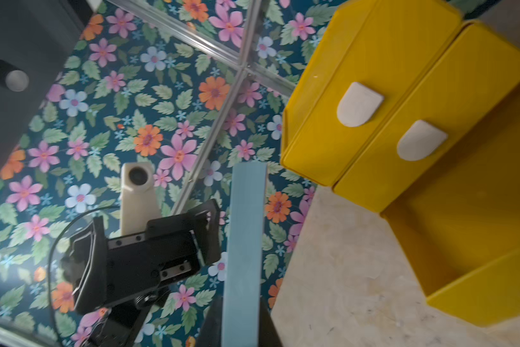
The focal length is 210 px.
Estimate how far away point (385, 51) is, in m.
0.189
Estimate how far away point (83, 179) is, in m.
0.685
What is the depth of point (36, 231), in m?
0.664
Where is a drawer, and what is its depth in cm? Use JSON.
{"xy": [480, 69], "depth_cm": 18.6}
